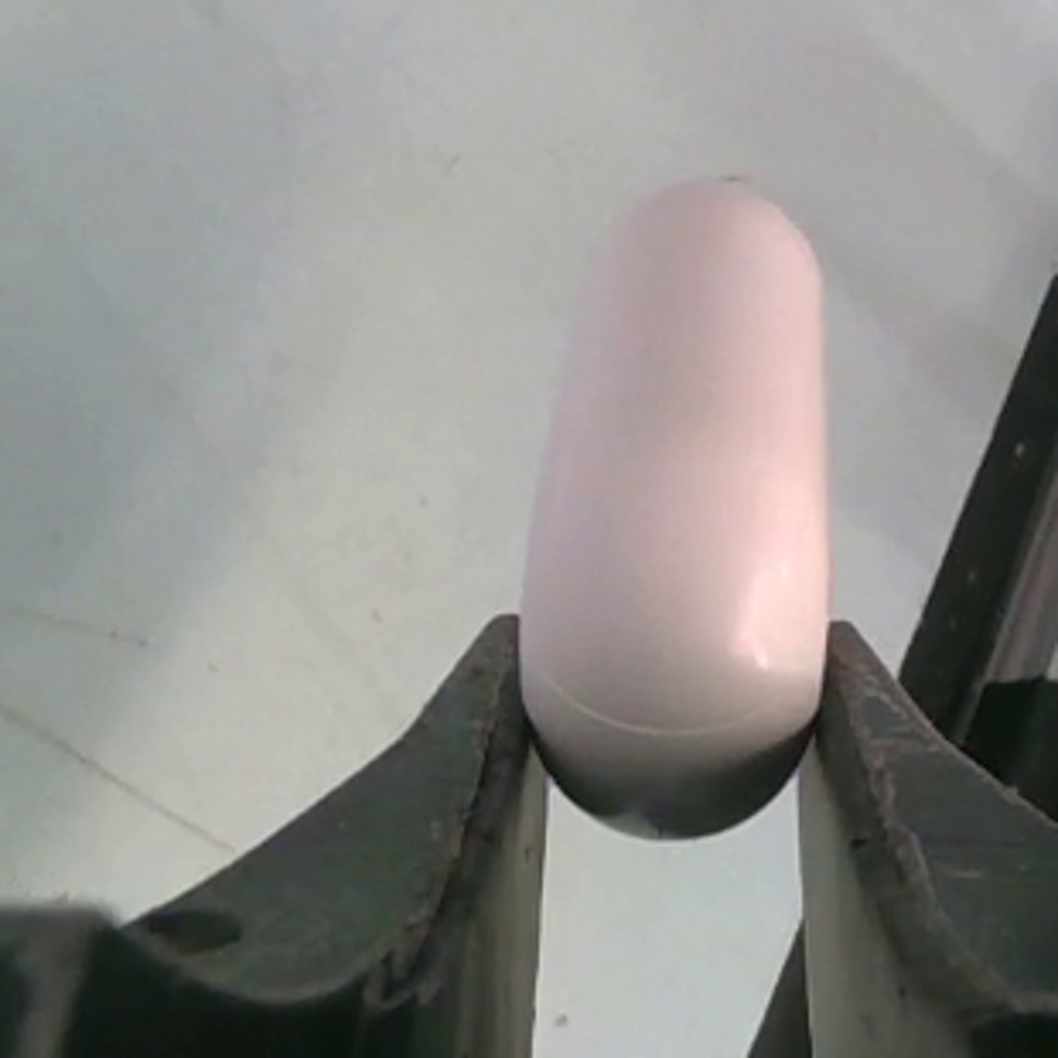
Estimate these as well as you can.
What distance is the white pod at x=674, y=602 from the camera at (cm)? No need to be exact. Tell me briefly.
Answer: Roughly 11 cm from the viewpoint.
is the white pod at x=674, y=602 thinner than 1.2 cm across
Write 1 for yes and 0 for no.
Answer: 0
